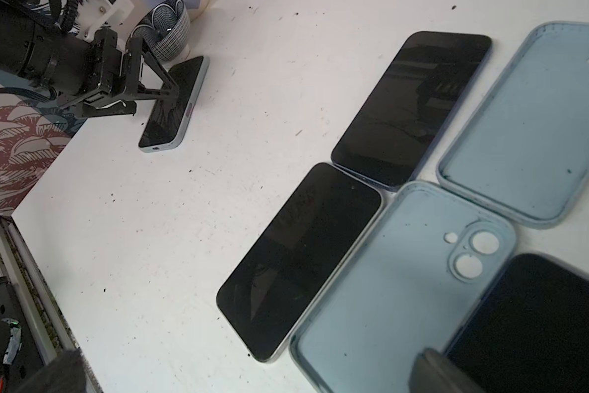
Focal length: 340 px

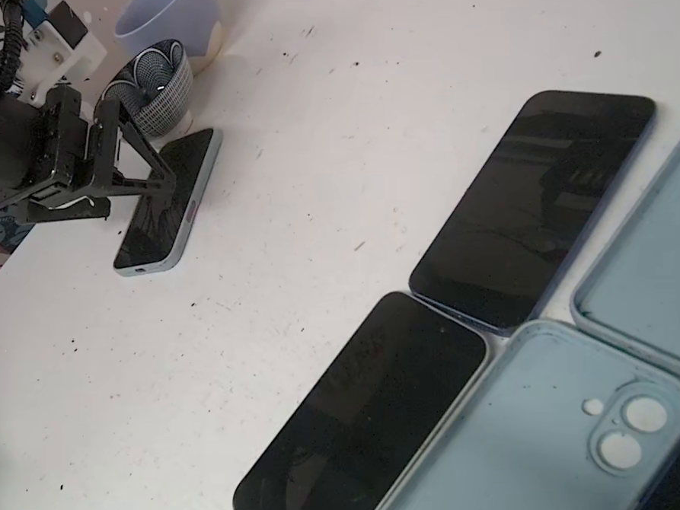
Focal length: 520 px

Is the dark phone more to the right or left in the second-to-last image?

right

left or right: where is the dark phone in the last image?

right

